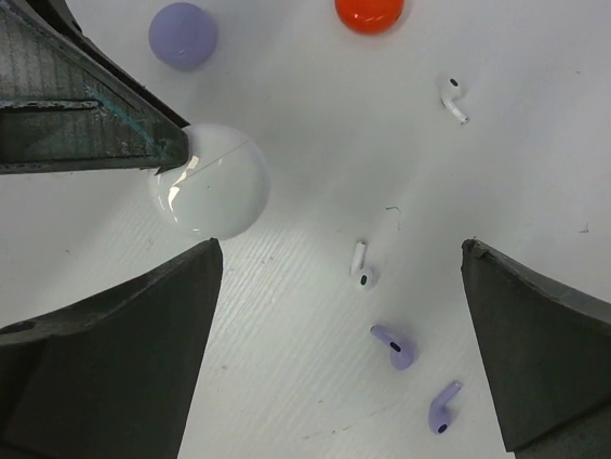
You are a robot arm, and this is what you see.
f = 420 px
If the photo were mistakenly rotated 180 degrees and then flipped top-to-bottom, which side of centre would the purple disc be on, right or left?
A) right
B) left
A
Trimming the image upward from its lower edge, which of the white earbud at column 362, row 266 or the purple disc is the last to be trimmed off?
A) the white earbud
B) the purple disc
B
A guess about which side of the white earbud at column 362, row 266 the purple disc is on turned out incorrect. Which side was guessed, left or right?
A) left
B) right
B
